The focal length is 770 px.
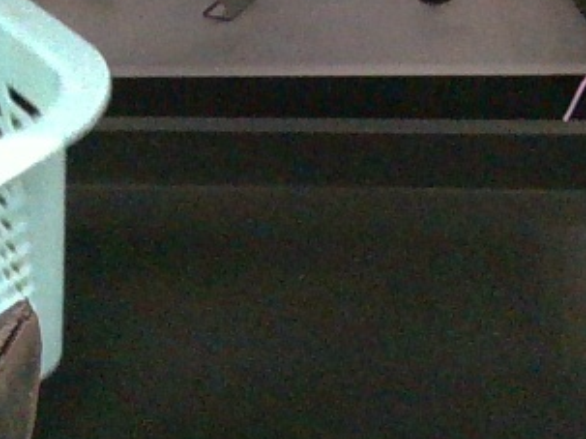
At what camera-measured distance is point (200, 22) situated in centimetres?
114.1

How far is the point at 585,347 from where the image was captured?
2.077 feet

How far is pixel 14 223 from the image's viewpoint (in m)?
0.323

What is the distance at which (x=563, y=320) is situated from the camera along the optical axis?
2.159ft

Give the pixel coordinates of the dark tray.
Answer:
(409, 310)

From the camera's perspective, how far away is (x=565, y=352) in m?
0.628

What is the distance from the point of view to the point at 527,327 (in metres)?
0.653
